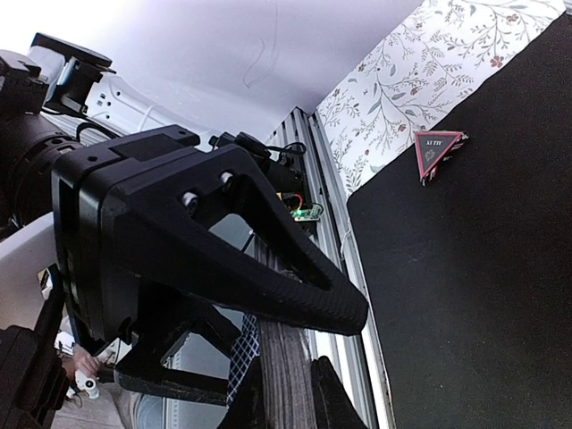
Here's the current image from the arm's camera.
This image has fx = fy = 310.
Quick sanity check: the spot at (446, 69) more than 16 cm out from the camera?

yes

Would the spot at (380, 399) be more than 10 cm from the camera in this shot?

yes

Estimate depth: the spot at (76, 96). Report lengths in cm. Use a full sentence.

The spot at (76, 96) has a depth from the camera of 32 cm.

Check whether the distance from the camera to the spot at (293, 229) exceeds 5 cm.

yes

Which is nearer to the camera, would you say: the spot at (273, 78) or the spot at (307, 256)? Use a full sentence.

Depth-wise, of the spot at (273, 78) and the spot at (307, 256), the nearer is the spot at (307, 256).

